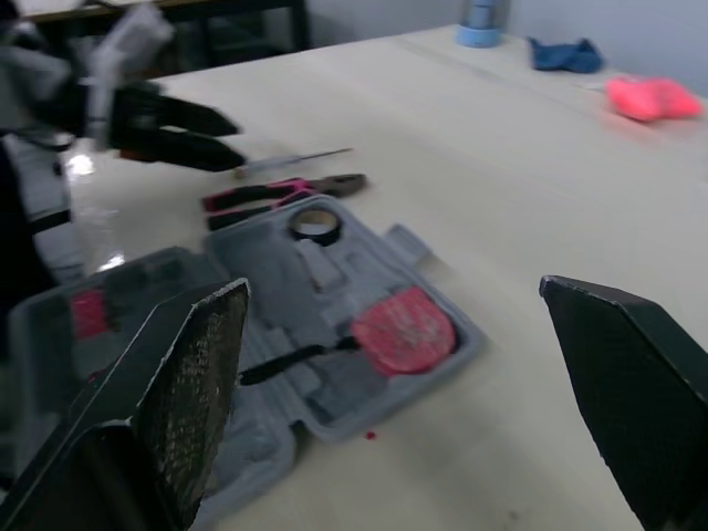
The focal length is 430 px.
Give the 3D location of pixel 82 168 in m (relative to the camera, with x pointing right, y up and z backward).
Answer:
(-0.301, 0.106, -0.474)

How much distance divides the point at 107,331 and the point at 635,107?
0.624 meters

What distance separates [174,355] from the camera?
0.063 metres

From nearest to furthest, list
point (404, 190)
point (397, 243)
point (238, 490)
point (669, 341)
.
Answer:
point (669, 341) → point (238, 490) → point (397, 243) → point (404, 190)

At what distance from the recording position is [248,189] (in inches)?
15.72

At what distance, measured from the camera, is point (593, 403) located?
81 mm

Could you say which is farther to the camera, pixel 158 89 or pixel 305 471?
pixel 158 89

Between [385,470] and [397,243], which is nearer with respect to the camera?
[385,470]

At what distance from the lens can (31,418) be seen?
0.734ft

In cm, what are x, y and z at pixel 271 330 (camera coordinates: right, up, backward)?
(-5.2, -4.1, -27.3)

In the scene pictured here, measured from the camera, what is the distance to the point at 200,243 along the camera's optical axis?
363 mm

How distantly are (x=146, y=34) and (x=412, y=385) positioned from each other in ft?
1.055

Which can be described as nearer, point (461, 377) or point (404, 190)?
point (461, 377)

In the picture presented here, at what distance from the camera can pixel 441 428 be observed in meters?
0.233

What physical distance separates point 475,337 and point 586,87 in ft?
1.825

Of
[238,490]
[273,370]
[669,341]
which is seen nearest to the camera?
[669,341]

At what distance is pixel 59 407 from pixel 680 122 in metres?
0.708

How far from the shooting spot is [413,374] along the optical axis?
0.247 m

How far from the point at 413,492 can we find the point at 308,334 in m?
0.111

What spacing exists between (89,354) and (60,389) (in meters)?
0.024

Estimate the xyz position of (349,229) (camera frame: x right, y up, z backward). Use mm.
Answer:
(-4, 29, -357)

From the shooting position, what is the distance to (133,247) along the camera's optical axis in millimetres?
362

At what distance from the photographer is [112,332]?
27.1 centimetres
